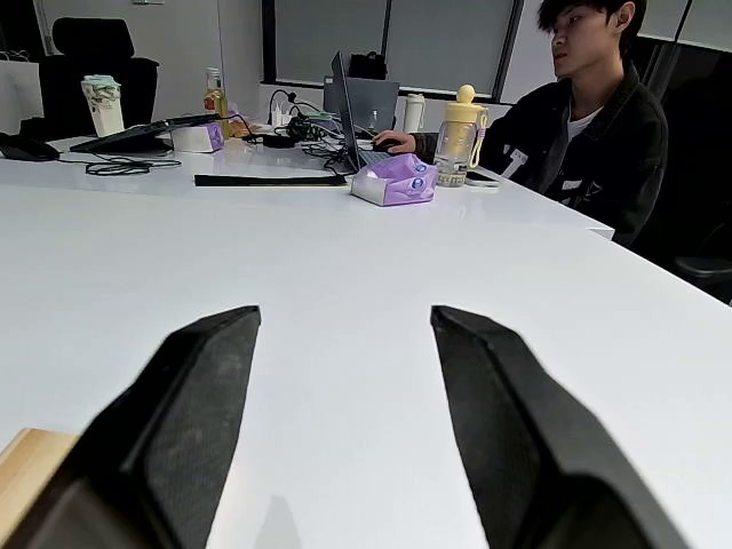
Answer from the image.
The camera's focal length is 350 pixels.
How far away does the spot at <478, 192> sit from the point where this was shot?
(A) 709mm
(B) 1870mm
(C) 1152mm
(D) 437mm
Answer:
A
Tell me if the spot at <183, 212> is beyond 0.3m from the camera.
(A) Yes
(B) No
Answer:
A
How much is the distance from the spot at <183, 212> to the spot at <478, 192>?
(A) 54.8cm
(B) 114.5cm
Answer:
A
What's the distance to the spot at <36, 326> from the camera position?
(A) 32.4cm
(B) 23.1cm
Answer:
B
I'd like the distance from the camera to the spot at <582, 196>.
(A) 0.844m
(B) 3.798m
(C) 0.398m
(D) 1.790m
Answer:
A
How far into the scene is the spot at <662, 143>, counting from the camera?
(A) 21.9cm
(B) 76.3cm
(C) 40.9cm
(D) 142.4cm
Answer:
B
